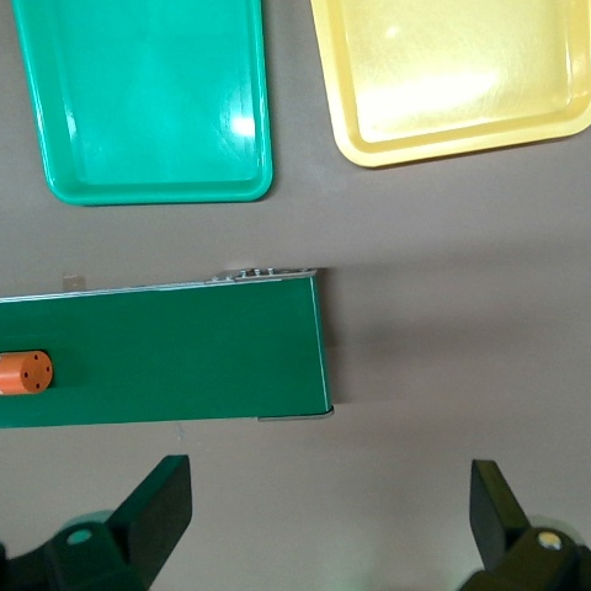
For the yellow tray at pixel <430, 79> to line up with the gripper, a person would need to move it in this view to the left.
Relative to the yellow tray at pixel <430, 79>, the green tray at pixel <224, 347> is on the left in the image.
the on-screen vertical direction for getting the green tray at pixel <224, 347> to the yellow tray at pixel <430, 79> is up
